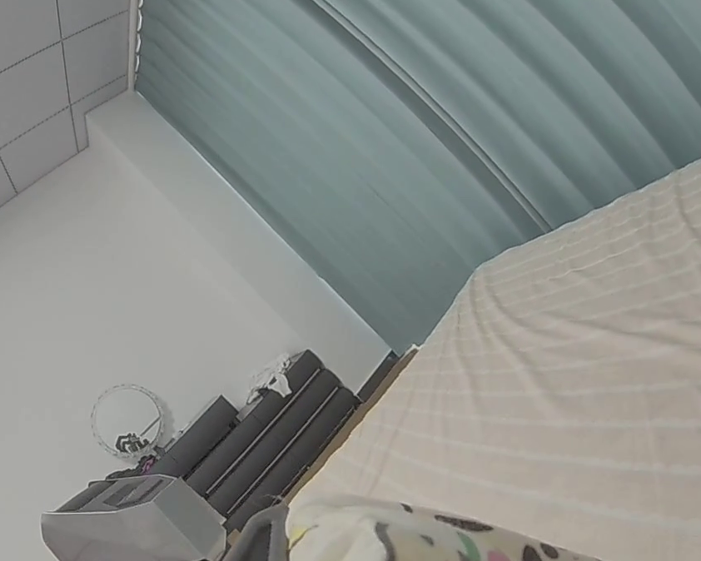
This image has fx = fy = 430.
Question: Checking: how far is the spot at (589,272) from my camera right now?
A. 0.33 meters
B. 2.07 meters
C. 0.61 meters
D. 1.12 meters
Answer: D

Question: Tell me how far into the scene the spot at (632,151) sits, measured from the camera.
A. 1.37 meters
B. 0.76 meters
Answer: A

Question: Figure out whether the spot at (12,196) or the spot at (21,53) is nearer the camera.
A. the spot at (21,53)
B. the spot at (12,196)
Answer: A

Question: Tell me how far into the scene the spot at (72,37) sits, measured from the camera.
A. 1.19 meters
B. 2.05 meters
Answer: B

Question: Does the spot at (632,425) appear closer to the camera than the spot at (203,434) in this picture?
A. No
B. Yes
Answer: B

